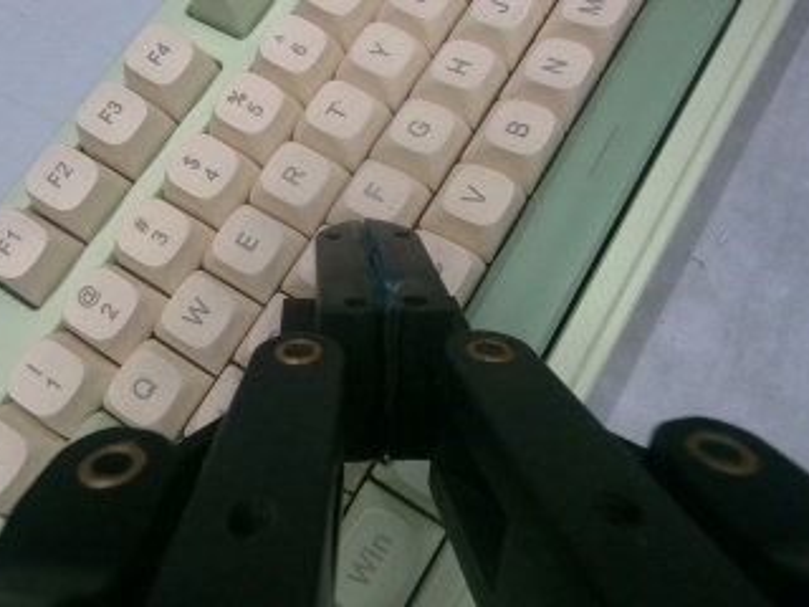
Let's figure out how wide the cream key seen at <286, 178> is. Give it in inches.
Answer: 0.7 in
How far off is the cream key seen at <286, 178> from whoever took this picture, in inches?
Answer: 4.9 in
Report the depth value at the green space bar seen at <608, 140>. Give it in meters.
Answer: 0.117 m
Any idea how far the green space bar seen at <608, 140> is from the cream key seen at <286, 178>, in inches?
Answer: 2.8 in
